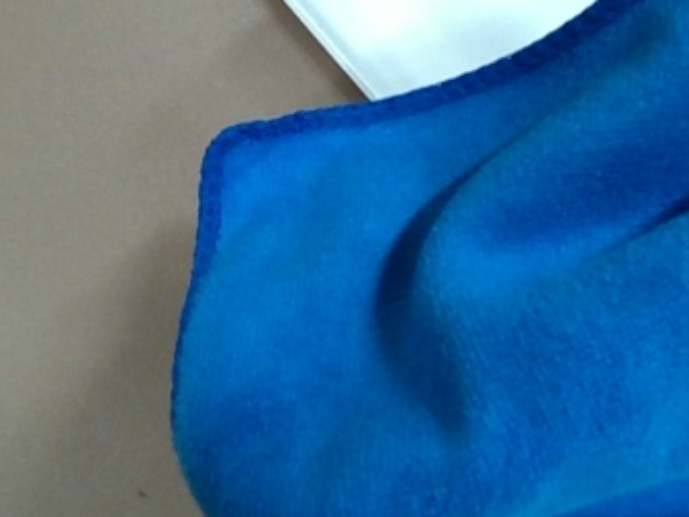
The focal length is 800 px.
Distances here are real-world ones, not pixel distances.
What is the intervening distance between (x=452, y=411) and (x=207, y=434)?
0.133 feet

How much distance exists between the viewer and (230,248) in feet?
0.487

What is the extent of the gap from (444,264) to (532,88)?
0.039 m

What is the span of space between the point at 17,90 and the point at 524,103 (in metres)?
0.161

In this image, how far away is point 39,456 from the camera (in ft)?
0.808

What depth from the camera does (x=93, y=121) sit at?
240 millimetres

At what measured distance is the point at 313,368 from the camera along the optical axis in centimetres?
13.4

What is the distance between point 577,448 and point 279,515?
0.047 meters

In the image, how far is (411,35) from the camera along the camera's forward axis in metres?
0.258

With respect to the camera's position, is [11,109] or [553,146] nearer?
[553,146]

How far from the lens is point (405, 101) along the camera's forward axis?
0.149 metres

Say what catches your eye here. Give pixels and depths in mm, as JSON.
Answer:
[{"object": "towel", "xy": [585, 283], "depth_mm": 124}]

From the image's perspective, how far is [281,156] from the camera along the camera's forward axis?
0.498ft

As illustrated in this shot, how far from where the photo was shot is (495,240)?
0.428 feet

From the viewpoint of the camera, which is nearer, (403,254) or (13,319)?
(403,254)

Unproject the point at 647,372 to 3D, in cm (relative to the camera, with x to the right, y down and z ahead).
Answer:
(4.7, 1.8, 12.1)

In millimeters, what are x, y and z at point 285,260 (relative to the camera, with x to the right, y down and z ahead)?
(-11, 0, 144)

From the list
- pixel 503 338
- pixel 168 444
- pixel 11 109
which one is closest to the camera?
pixel 503 338
